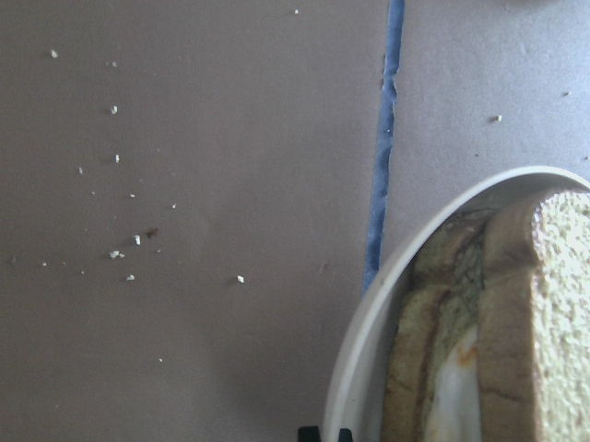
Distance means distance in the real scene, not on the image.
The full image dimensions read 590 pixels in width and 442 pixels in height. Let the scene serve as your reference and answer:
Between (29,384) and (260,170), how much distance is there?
0.125 meters

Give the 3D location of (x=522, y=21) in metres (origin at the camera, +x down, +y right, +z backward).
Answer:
(-0.126, 0.141, -0.265)

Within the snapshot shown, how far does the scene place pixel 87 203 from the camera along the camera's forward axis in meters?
0.168

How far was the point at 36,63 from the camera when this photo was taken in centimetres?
16.0

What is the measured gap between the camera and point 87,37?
16.7 centimetres

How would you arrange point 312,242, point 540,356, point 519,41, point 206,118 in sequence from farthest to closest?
point 519,41, point 312,242, point 206,118, point 540,356

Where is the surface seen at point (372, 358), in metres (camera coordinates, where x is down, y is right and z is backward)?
(0.051, 0.029, -0.162)

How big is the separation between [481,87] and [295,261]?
0.507ft

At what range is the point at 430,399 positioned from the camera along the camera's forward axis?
0.466ft

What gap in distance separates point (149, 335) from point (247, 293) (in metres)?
0.045

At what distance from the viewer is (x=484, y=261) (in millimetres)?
145

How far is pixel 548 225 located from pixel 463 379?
5.7 cm

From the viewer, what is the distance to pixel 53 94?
0.163 m

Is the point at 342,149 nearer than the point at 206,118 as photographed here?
No

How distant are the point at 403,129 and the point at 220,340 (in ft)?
0.467

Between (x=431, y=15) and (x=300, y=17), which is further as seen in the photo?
(x=431, y=15)

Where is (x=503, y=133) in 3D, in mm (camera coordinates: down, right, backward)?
(-55, 127, -260)

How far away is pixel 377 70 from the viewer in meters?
0.222

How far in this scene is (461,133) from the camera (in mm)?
246

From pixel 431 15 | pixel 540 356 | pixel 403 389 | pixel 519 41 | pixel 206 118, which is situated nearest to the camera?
pixel 540 356

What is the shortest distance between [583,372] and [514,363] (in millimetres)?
25

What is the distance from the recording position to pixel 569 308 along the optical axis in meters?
0.133
